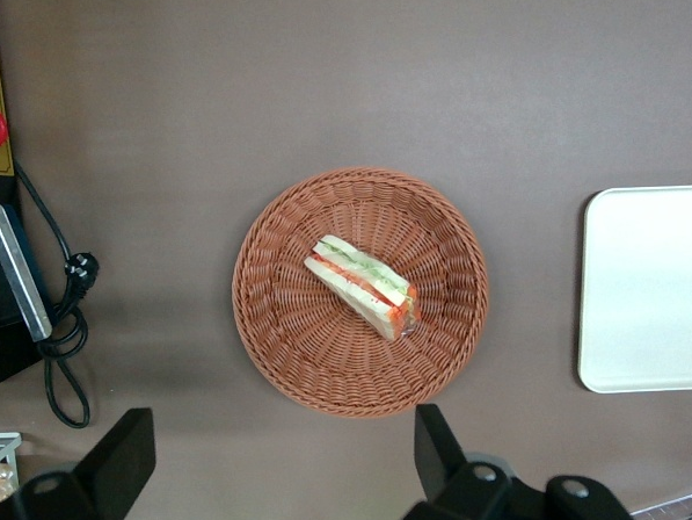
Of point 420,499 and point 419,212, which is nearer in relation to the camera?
point 419,212

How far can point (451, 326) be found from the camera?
55.4cm

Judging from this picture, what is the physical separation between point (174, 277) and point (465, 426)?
1.413 ft

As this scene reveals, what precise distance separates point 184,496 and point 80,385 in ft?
0.677

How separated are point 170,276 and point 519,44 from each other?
512 mm

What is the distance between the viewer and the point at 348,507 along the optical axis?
0.619 meters

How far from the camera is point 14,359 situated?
51.9 centimetres

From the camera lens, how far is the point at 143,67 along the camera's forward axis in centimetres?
53.1

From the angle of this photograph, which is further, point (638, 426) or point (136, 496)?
point (638, 426)

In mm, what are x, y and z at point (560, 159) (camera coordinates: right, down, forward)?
(264, -124, 555)

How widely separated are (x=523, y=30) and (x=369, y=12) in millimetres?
184

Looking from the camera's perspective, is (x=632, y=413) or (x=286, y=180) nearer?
(x=286, y=180)

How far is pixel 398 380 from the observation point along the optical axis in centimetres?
55.8

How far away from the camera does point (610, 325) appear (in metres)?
0.584

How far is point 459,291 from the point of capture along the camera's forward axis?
21.56 inches

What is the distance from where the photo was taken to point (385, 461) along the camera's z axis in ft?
2.000

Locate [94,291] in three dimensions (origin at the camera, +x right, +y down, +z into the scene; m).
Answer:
(-0.322, 0.041, 0.570)
